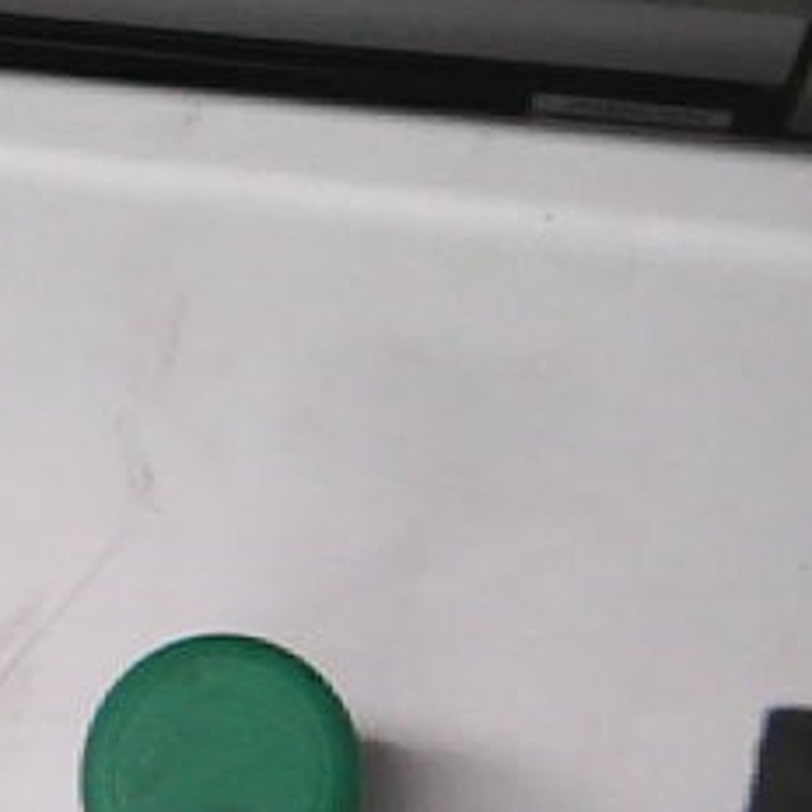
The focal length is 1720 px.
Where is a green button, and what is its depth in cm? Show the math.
Position in the image: (225, 750)
Edges: (82, 782), (358, 782)
Span in pixels = 358 - 82 = 276 px
Physical span ≈ 3.7 cm
Depth = focal length · physical span / span in pixels = 1720 · 3.7 / 276 = 23.1 cm
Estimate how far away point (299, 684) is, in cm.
23.4
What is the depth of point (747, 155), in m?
0.339
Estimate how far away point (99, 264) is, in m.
0.346
